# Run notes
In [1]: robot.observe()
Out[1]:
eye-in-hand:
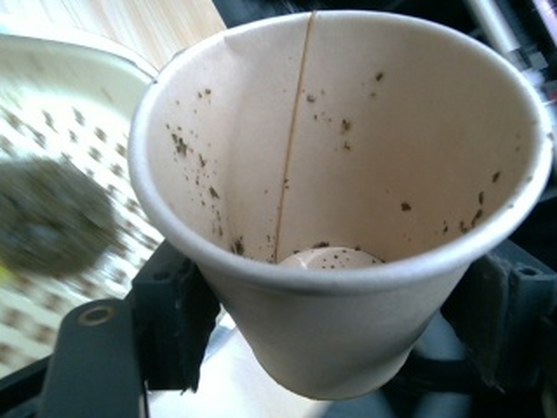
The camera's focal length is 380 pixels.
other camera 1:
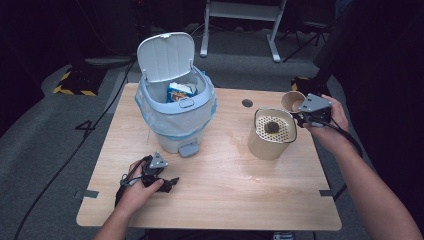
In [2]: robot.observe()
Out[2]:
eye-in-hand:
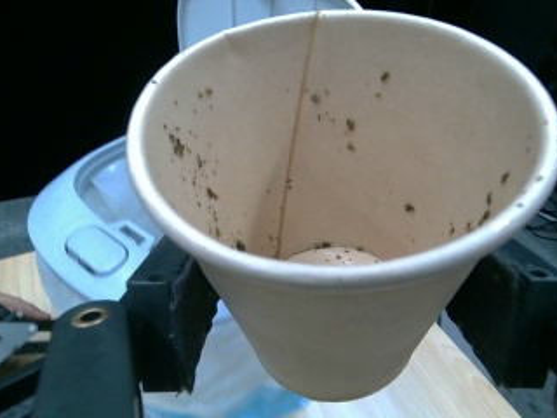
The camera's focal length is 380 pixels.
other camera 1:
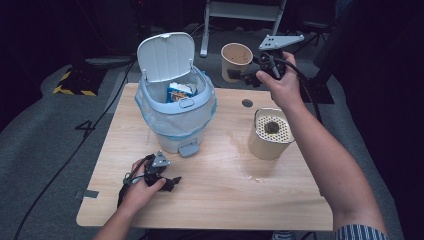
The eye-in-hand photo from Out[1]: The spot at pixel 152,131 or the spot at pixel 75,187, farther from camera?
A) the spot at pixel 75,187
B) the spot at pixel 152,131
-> A) the spot at pixel 75,187
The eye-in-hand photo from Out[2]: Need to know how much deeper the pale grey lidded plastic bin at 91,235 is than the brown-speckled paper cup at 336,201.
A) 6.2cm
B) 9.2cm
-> B) 9.2cm
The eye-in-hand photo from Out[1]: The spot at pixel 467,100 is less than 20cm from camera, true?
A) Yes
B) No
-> A) Yes
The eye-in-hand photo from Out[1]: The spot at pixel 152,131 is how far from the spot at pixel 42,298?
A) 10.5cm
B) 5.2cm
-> A) 10.5cm
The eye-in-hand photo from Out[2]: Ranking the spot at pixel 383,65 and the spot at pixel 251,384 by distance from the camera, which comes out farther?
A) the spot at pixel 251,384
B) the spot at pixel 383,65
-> A) the spot at pixel 251,384
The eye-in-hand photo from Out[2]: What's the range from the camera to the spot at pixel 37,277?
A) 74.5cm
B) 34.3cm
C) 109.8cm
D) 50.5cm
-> D) 50.5cm
